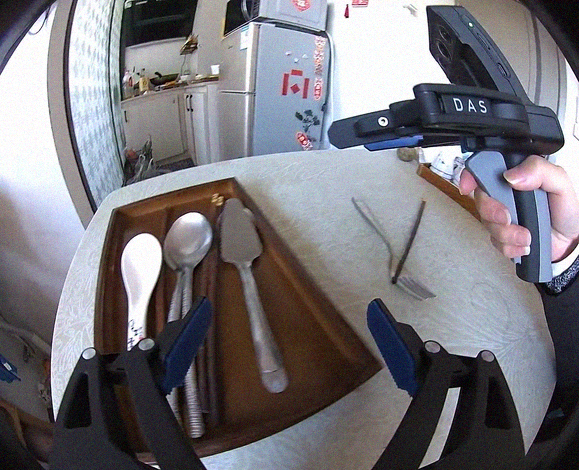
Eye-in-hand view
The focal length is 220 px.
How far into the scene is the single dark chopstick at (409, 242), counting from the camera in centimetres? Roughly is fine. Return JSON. {"result_cm": 25}
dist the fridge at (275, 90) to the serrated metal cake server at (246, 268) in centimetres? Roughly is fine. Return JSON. {"result_cm": 84}
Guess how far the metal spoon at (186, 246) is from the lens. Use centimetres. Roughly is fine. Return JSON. {"result_cm": 19}
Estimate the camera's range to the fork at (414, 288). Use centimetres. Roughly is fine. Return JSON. {"result_cm": 20}
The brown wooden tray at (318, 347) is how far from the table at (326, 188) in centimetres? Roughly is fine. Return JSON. {"result_cm": 25}
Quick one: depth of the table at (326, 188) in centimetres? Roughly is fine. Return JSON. {"result_cm": 34}
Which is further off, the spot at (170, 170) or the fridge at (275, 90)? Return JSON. {"result": "spot at (170, 170)"}
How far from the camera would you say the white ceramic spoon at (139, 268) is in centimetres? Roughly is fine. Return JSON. {"result_cm": 16}
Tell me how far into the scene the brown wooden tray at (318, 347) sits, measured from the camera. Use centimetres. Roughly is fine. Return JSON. {"result_cm": 14}
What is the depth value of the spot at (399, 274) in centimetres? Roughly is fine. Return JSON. {"result_cm": 21}
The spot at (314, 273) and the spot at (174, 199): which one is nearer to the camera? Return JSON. {"result": "spot at (314, 273)"}
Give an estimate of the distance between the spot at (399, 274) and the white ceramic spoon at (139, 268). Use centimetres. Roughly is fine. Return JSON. {"result_cm": 25}
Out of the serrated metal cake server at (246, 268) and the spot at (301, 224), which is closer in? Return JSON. {"result": "serrated metal cake server at (246, 268)"}
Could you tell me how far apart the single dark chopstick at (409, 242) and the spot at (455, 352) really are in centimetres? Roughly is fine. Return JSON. {"result_cm": 15}
